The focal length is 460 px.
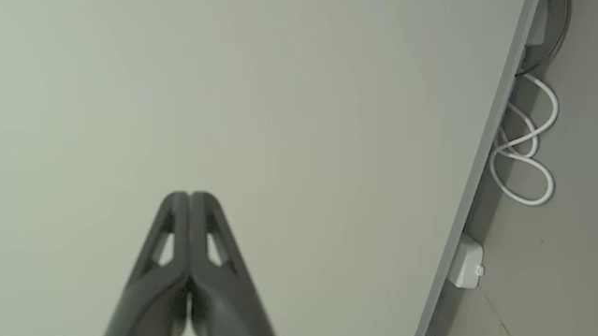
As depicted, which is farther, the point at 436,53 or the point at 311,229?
the point at 311,229

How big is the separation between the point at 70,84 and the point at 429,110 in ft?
1.855

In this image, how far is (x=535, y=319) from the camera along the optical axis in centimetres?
80.5

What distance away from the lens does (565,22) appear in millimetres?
765

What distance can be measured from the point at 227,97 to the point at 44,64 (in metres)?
0.287

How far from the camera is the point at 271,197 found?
2.676ft

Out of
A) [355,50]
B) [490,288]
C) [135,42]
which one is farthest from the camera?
[490,288]

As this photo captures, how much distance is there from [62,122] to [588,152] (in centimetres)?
77.3

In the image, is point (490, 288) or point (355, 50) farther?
point (490, 288)

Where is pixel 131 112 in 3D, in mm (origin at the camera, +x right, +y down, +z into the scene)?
(-265, -89, 697)

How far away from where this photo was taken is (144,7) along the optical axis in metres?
0.631

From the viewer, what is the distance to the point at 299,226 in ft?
2.804

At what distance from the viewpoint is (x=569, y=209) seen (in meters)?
0.750

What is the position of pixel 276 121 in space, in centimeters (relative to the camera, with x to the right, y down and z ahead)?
(-3.8, -7.5, 75.0)

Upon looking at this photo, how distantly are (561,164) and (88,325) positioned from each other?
899 mm

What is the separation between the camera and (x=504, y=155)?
0.894 m

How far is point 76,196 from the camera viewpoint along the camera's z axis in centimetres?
74.8

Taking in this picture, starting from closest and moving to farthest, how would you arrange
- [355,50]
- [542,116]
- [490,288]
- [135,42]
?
1. [135,42]
2. [355,50]
3. [542,116]
4. [490,288]

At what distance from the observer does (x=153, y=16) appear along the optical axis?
63.9 cm

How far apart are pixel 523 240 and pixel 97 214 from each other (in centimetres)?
72.7

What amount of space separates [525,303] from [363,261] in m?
0.263

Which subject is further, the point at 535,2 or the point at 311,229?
the point at 311,229

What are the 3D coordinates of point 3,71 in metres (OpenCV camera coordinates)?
(-0.449, -0.151, 0.627)
